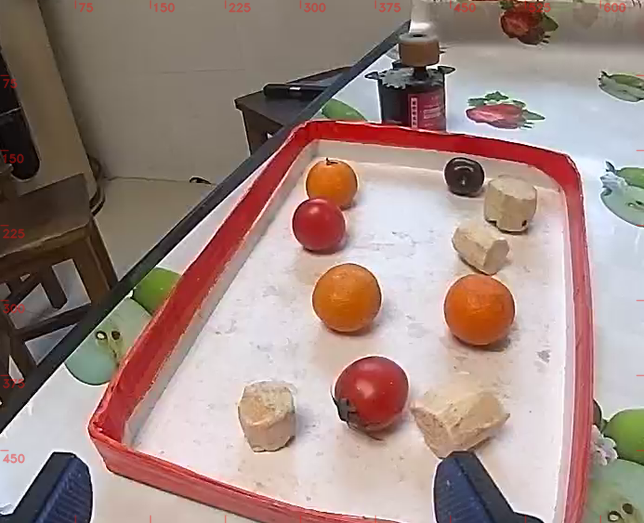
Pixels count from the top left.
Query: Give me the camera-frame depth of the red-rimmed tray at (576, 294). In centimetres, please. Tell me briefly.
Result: 28.5 cm.
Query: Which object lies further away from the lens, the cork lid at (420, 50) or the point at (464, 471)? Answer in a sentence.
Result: The cork lid at (420, 50) is farther.
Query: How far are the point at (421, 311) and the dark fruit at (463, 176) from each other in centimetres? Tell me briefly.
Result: About 12.2 cm apart.
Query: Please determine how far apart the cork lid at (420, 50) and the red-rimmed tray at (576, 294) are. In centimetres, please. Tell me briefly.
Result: Best guess: 24.4 cm.
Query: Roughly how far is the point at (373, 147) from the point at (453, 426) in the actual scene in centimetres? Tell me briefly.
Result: approx 26.3 cm
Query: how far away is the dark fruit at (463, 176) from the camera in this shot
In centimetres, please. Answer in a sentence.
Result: It's roughly 38.2 cm from the lens.
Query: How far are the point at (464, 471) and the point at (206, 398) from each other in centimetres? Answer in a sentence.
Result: My estimate is 18.4 cm.
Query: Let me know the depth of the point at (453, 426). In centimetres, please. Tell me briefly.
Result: 21.5 cm or so.
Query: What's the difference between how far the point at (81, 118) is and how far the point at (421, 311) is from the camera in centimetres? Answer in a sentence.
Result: Depth difference is 179.7 cm.
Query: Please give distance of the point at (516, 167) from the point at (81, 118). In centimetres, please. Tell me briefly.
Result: approx 208.5 cm
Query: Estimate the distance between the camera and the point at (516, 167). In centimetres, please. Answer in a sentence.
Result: It's 40.0 cm away.
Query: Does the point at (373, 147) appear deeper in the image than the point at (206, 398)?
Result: yes
